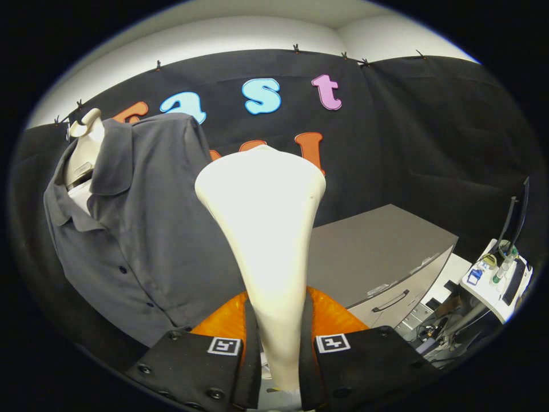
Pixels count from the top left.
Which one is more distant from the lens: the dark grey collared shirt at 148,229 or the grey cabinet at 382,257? the grey cabinet
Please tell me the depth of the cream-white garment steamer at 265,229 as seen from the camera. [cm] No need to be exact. 11 cm
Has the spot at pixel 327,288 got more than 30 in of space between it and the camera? no
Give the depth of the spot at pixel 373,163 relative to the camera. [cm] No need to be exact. 125 cm
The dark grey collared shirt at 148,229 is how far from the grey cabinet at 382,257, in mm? 492 mm
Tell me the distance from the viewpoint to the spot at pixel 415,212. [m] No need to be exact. 1.08 m
